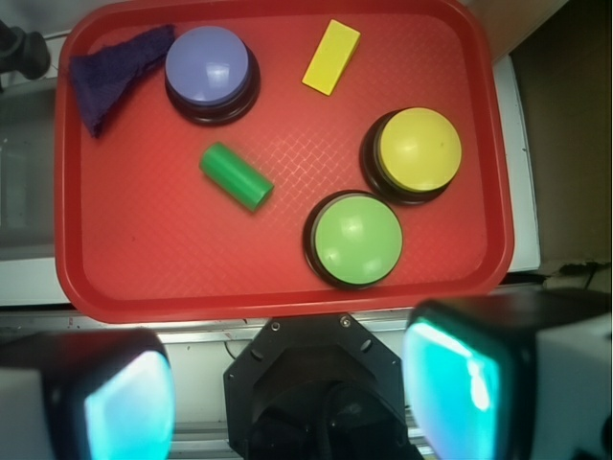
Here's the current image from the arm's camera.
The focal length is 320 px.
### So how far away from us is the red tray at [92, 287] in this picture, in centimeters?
Its depth is about 28cm.

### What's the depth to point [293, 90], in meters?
The depth is 0.30m.

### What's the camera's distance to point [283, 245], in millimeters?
Maybe 289mm.

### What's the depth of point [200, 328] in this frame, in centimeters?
Depth: 29cm.

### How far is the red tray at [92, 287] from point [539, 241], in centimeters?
About 43cm.

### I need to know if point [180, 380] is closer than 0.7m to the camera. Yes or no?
Yes.

